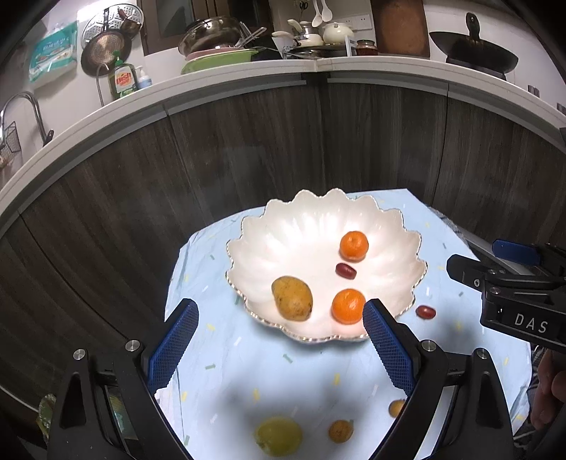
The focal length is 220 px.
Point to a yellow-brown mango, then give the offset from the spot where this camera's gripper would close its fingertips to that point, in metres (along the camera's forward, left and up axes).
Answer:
(292, 298), offset (0.129, -0.015, -0.036)

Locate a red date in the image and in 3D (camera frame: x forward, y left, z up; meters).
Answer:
(345, 271), at (0.308, -0.095, -0.045)

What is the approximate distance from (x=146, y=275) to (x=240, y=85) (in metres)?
0.508

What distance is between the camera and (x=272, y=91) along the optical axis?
458 mm

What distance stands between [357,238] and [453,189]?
1.067ft

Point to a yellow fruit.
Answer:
(278, 436)

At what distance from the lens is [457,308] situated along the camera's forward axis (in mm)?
234

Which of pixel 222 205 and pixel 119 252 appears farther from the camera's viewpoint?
pixel 222 205

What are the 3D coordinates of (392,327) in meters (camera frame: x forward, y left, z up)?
(0.080, -0.048, -0.037)

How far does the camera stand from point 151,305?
0.505 meters

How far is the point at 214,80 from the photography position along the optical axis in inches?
13.49

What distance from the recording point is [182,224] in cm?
47.9

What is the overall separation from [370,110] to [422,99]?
0.499 feet

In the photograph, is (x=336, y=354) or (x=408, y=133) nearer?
(x=336, y=354)

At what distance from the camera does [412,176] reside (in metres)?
0.469

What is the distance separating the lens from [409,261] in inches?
10.62

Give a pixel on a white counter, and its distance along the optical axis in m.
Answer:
[212,81], 0.343 m

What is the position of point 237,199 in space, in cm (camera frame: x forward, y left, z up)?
(55.2, 11.1, 10.6)

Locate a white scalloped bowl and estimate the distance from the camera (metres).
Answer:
[304, 226], 0.393 metres

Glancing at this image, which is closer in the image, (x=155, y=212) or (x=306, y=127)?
(x=155, y=212)

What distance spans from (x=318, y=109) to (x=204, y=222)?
0.475m

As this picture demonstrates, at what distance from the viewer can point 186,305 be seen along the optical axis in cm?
9.6
